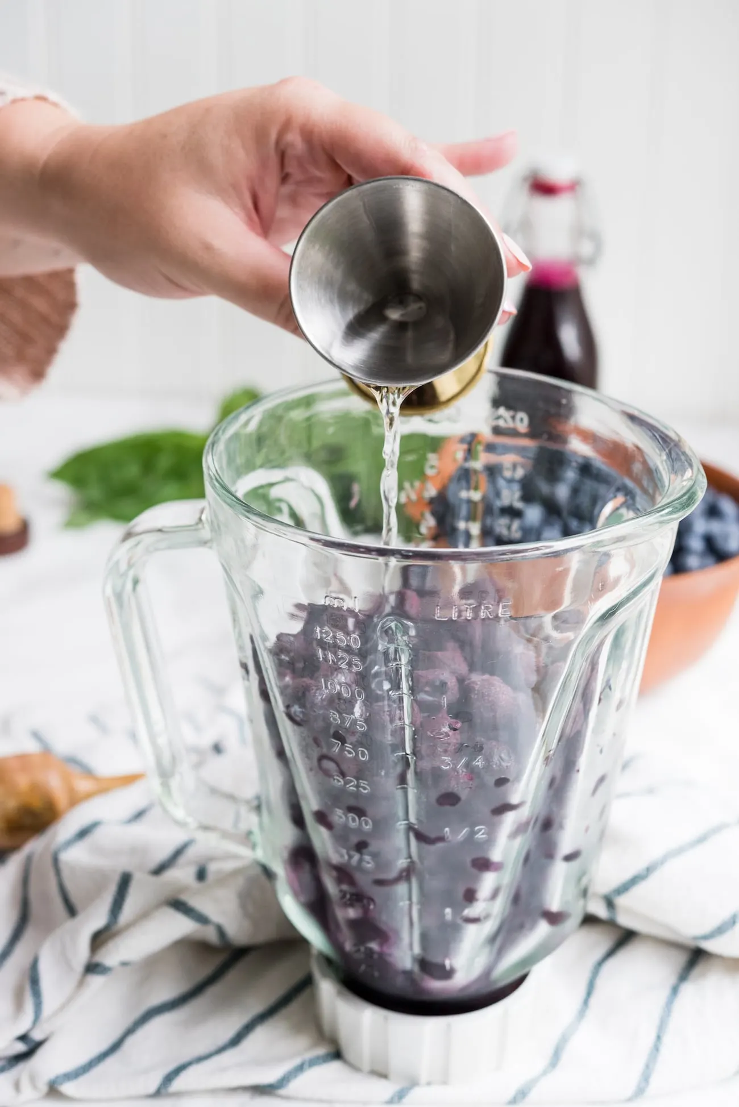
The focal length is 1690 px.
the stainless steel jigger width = 0.056 metres
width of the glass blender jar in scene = 0.137 metres
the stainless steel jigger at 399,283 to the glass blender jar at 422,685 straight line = 0.114 metres
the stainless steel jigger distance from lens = 0.462 metres
